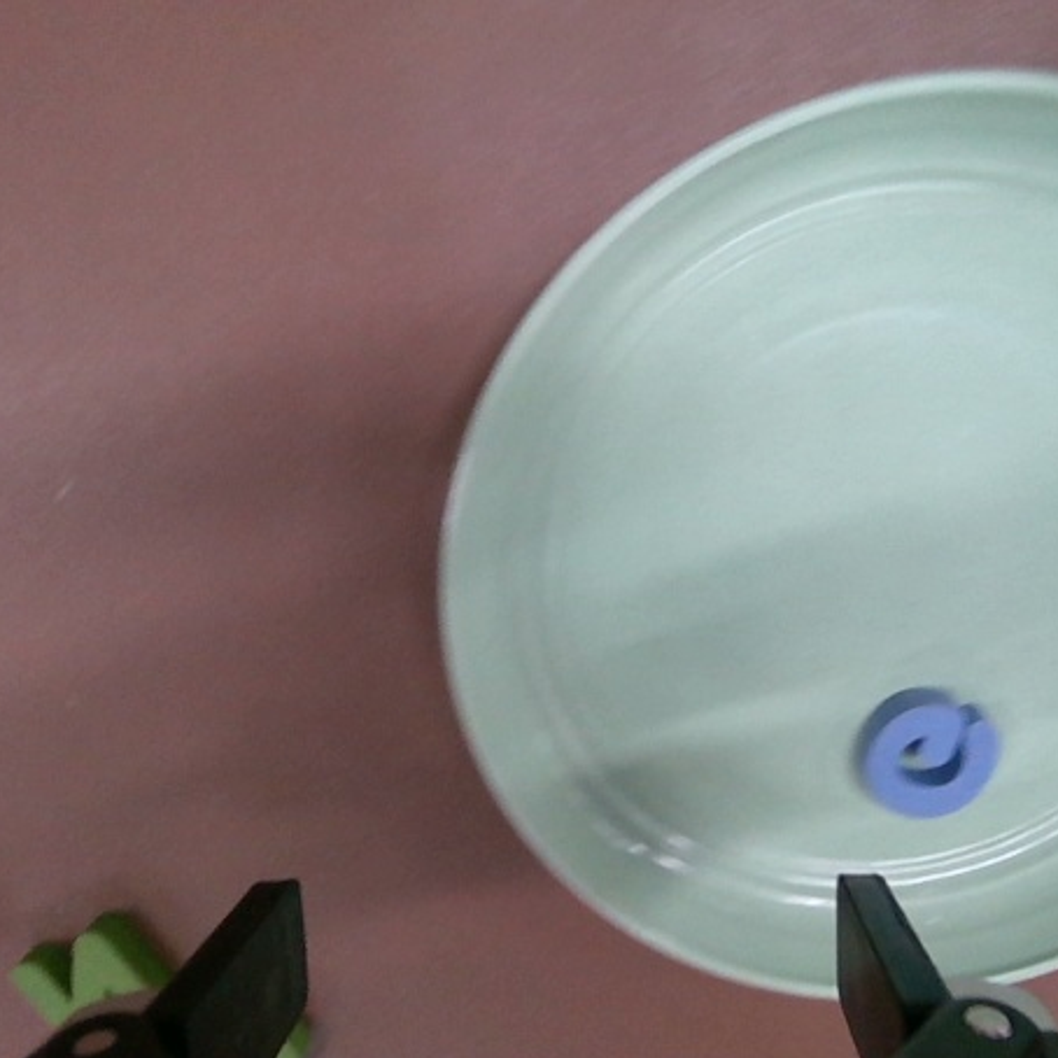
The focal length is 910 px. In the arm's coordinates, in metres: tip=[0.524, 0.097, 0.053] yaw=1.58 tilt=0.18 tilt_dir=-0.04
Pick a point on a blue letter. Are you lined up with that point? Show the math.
Blue letter: at (926, 749)
Going straight down, the gripper lands at: (581, 773)
Offset right in the picture: about 0.081 m
Offset up in the picture: about 0.000 m
Picture right, in the arm's axes = (cos(yaw), sin(yaw)) = (cos(1.58), sin(1.58)) = (-0.009, 1.000)
Picture up, in the arm's axes = (-sin(yaw), cos(yaw)) = (-1.000, -0.009)
Move = offset right * picture right + offset up * picture up = 0.081 * (-0.009, 1.000) + 0.000 * (-1.000, -0.009) = (-0.001, 0.081) m
New position = tip + move = (0.524, 0.097) + (-0.001, 0.081) = (0.523, 0.178) m
Distance to move = sqrt((-0.001)^2 + 0.081^2) = 0.081 m
Lined up (within 0.02 m)? 0.081 >= 0.02, so no
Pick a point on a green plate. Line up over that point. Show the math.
Green plate: at (649, 537)
Going straight down, the gripper lands at: (581, 773)
Offset right in the picture: about 0.016 m
Offset up in the picture: about 0.052 m
Picture right, in the arm's axes = (cos(yaw), sin(yaw)) = (cos(1.58), sin(1.58)) = (-0.009, 1.000)
Picture up, in the arm's axes = (-sin(yaw), cos(yaw)) = (-1.000, -0.009)
Move = offset right * picture right + offset up * picture up = 0.016 * (-0.009, 1.000) + 0.052 * (-1.000, -0.009) = (-0.052, 0.016) m
New position = tip + move = (0.524, 0.097) + (-0.052, 0.016) = (0.472, 0.113) m
Distance to move = sqrt((-0.052)^2 + 0.016^2) = 0.054 m
Lined up before moving (within 0.02 m)? 0.054 >= 0.02, so no
